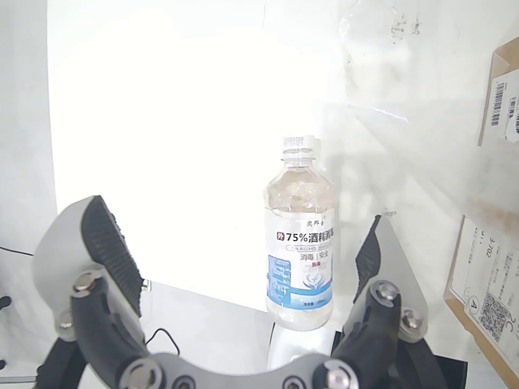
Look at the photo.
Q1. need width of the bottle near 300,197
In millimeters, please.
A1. ~61 mm

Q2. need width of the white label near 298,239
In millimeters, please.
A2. ~57 mm

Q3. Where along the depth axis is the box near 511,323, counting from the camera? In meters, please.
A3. ~0.159 m

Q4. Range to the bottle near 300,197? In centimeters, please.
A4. ~21.9 cm

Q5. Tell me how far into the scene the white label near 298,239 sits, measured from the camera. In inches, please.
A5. ~8.7 in

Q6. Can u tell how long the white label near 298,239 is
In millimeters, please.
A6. ~87 mm

